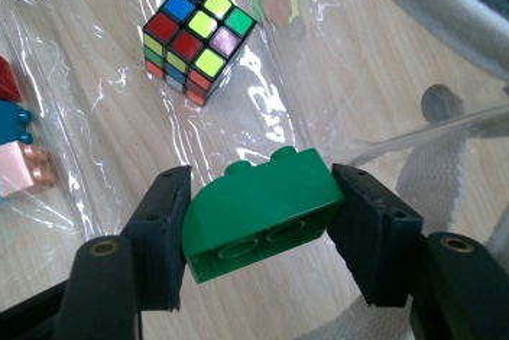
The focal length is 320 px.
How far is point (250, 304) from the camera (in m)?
0.249
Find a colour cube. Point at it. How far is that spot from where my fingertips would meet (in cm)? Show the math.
Where the fingertips would meet: pixel (260, 185), depth ≈ 11.2 cm
Colour cube: pixel (198, 29), depth ≈ 20.4 cm
Forward = object depth - fingertip depth = 20.4 - 11.2 = 9.2 cm
Right of the fingertips ≈ -3.2 cm
Down from the fingertips ≈ -9.5 cm
Distance = √(forward² + right² + down²) = √(9.2² + (-3.2)² + (-9.5)²) = 13.6 cm
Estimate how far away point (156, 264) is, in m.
0.069
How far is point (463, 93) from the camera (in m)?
0.318
